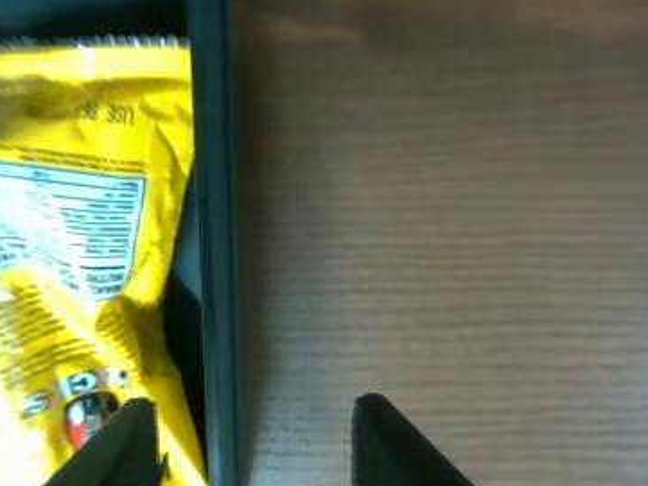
finger alignment to the yellow packet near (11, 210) - Left: 5.2 centimeters and up: 2.1 centimeters
remaining stroke from fingertips to the yellow packet - 4.6 centimeters
